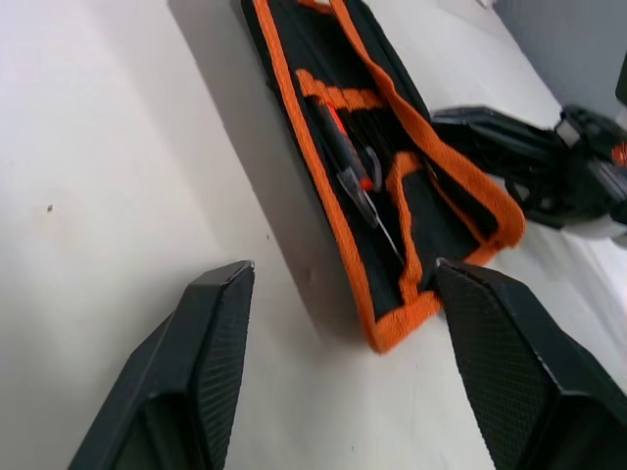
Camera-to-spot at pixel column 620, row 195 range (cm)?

18.5 centimetres

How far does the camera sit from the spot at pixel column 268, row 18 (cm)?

14.2 centimetres

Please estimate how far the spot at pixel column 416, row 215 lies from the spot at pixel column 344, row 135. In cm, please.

4.5 centimetres

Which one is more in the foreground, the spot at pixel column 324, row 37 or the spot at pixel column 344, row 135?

the spot at pixel column 344, row 135

